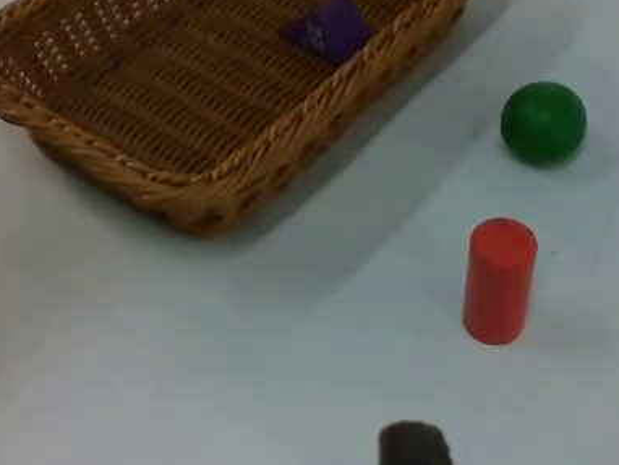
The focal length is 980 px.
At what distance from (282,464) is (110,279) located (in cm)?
13.6

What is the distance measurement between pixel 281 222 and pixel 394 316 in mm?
84

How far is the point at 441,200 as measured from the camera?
52.4 cm

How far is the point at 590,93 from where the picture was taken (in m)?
0.573

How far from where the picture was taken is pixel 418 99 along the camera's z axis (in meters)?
0.575

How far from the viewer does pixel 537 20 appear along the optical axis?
61.9 centimetres

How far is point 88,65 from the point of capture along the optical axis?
23.26 inches

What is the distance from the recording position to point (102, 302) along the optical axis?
0.489 m

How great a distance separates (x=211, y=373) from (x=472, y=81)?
24.4 cm

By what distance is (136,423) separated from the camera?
17.48 inches

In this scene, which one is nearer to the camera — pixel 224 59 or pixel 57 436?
pixel 57 436

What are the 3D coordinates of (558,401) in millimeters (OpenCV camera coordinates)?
(111, 75, 442)

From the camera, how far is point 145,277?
0.497 meters

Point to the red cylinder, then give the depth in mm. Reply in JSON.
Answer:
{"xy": [499, 281], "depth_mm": 423}

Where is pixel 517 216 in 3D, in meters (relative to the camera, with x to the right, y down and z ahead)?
(0.108, -0.008, 0.514)

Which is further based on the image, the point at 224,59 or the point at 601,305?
the point at 224,59

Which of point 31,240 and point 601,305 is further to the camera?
point 31,240

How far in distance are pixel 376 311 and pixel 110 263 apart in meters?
0.139
